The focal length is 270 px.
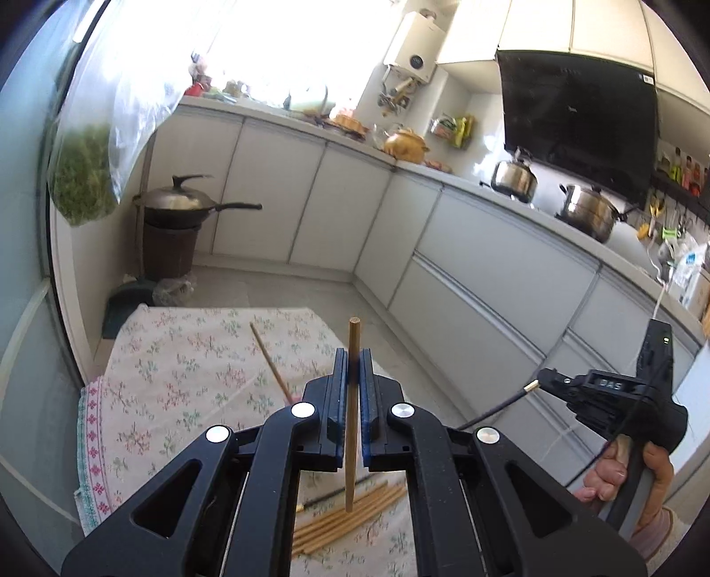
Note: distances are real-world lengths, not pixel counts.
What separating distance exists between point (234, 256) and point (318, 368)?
0.936 m

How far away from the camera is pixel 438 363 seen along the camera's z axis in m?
1.042

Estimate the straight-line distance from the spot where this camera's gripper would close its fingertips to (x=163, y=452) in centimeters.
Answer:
35.6

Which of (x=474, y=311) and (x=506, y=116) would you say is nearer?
(x=474, y=311)

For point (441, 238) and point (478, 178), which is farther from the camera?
point (478, 178)

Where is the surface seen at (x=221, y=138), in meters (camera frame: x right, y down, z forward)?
(-0.563, -0.638, 0.925)

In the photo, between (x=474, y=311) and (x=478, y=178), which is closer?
(x=474, y=311)

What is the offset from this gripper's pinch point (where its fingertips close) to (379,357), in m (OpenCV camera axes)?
(0.100, 0.248, 0.993)

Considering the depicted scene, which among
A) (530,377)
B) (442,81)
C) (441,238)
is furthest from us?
(442,81)

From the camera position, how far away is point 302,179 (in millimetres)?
1196

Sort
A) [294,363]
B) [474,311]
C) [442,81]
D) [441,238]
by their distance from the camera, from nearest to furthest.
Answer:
[294,363], [474,311], [441,238], [442,81]

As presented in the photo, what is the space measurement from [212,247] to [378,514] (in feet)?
4.089

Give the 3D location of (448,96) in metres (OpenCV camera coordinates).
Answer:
(0.642, -1.332, 1.458)

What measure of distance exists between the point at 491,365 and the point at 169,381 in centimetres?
91.8

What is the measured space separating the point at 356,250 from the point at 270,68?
4.373 ft

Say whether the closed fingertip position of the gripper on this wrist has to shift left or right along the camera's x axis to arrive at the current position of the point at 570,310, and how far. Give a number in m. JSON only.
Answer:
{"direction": "right", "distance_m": 0.628}

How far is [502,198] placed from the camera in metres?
0.814

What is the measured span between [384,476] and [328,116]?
5.690 ft

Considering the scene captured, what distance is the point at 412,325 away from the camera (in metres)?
1.186

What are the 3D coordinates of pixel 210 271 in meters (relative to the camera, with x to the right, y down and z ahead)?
(-0.705, -0.090, 1.201)

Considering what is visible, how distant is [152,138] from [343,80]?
1.464m

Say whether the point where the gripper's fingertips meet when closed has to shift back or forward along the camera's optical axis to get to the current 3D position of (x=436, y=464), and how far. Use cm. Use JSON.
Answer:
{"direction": "back", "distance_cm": 7.7}

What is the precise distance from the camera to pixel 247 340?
1.768 ft

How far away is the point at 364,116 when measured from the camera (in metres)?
1.628

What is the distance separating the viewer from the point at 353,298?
152.6 centimetres

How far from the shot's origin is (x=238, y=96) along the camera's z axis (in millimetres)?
1258

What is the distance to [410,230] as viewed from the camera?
1240mm
